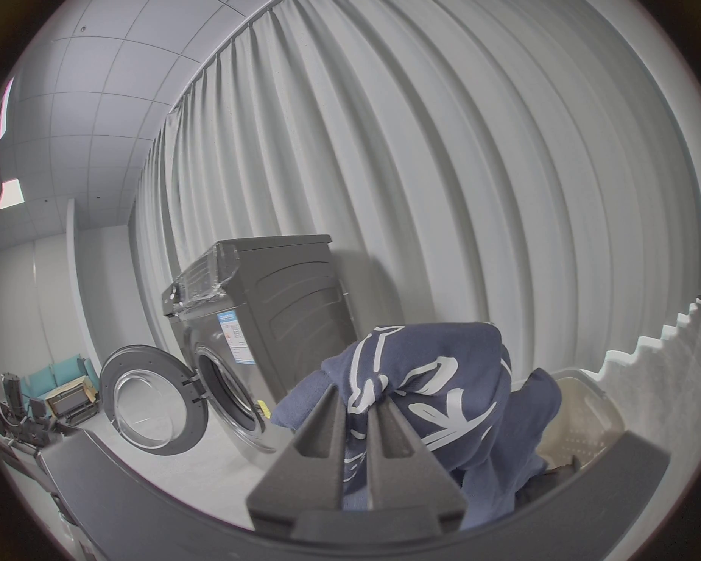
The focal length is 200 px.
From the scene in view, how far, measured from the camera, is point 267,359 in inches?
13.68

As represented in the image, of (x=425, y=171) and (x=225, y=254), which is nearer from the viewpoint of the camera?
(x=225, y=254)

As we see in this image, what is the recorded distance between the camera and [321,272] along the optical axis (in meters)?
0.577

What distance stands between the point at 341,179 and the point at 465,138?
499mm

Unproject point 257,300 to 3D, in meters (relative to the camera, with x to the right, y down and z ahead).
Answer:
(-0.182, 0.040, 0.364)

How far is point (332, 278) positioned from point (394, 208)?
1.128ft

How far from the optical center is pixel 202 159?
40.64 inches

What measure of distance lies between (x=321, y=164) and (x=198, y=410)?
3.541 ft

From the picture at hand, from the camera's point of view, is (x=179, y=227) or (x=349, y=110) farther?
(x=179, y=227)

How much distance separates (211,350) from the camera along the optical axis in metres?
0.429

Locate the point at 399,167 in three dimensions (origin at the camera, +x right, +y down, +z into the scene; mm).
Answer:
(187, -433, 676)

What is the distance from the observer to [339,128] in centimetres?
67.5

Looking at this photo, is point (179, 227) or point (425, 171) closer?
point (425, 171)

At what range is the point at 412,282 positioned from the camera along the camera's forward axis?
27.77 inches

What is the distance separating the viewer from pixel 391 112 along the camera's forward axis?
1.941 feet

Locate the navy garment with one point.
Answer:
(442,390)

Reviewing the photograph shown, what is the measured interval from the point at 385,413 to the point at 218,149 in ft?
4.953

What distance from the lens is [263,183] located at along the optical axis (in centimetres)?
92.1
